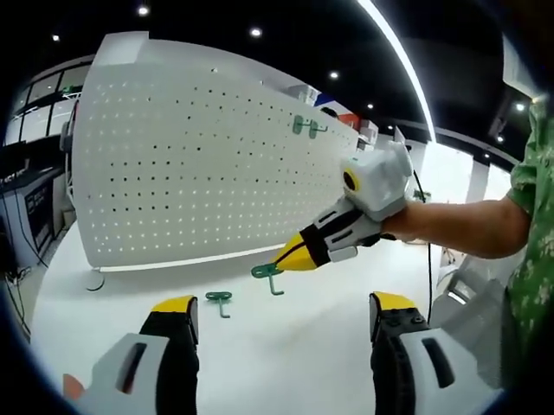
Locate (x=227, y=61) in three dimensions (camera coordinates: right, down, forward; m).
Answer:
(-0.836, -2.313, 2.021)

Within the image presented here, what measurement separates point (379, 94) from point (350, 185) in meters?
4.254

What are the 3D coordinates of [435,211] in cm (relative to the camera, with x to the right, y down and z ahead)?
(20.4, -0.1, 17.8)

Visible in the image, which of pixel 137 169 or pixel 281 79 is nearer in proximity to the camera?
pixel 137 169

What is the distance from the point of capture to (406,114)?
10.838 ft

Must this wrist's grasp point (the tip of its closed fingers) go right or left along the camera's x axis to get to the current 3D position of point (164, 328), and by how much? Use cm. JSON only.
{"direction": "left", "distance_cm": 5.1}

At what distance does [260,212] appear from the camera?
16.08 inches

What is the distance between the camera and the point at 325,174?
495mm

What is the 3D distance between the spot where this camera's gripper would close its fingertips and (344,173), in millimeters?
135

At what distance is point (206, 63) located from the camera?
185.5 centimetres

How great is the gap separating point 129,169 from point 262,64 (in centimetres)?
326.6

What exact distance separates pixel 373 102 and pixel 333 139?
425.7 centimetres

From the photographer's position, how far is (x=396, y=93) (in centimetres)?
264.2

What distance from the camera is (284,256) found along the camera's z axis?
8.85 inches

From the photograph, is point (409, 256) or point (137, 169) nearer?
point (137, 169)

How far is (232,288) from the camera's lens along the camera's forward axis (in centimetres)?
30.7

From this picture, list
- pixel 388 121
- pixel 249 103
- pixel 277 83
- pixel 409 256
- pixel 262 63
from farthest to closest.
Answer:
pixel 388 121 → pixel 277 83 → pixel 262 63 → pixel 409 256 → pixel 249 103

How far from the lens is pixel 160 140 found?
0.229m

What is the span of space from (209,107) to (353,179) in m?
0.255

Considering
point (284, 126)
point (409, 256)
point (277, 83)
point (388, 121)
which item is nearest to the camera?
point (284, 126)

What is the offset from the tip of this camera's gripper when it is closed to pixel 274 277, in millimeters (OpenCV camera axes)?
(-11, 86, 242)

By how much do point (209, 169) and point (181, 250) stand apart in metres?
0.169

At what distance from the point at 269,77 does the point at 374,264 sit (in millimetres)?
3272

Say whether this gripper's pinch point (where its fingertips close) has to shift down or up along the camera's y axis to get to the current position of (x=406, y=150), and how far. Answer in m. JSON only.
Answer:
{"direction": "up", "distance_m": 0.111}

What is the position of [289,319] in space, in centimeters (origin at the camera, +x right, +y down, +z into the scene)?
(1.3, 17.6, 26.3)

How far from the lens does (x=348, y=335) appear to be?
23.6 cm

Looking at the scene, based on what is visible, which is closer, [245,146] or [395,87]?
[245,146]
